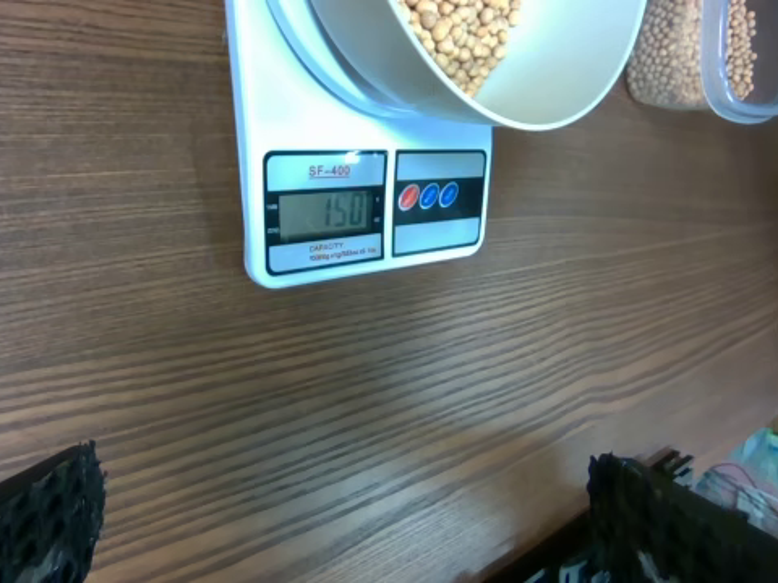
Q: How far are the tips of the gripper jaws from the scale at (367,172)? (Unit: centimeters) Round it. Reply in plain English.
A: The scale at (367,172) is located 18 centimeters from the end effector's fingertips.
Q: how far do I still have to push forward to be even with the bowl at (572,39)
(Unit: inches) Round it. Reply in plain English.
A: Along the tool axis, the bowl at (572,39) sits beyond the tool tip by 8 inches.
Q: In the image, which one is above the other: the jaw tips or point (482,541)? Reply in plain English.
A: The jaw tips appear above point (482,541) in the image.
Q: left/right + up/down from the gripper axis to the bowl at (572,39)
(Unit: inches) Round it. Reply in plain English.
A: In the end effector's frame, pointing the fingers straight at the bowl at (572,39) calls for a shift of 4 inches right and 3 inches up.
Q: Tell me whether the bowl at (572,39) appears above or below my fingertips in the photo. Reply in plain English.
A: The bowl at (572,39) appears above the fingertips in the photo.
